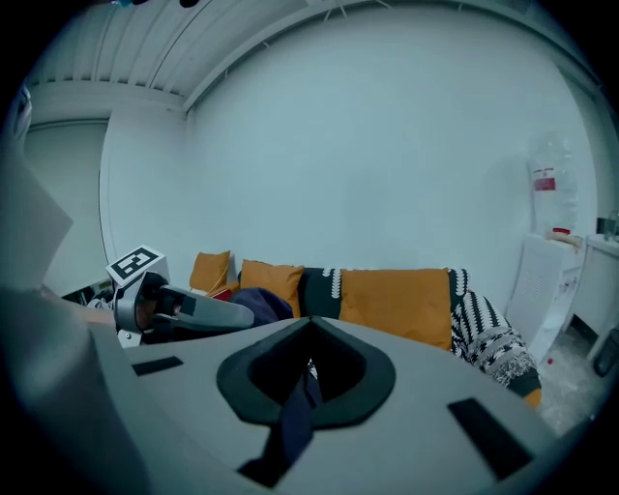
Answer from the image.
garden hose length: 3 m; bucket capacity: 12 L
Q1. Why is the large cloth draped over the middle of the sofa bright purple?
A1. It isn't purple; it's mustard orange.

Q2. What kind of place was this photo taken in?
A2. An indoor living area

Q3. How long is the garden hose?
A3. 3 m

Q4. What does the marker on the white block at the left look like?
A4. It is a black-and-white square pattern, like a printed coded tag.

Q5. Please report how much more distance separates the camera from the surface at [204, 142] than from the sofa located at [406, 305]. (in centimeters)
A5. 70.0 cm

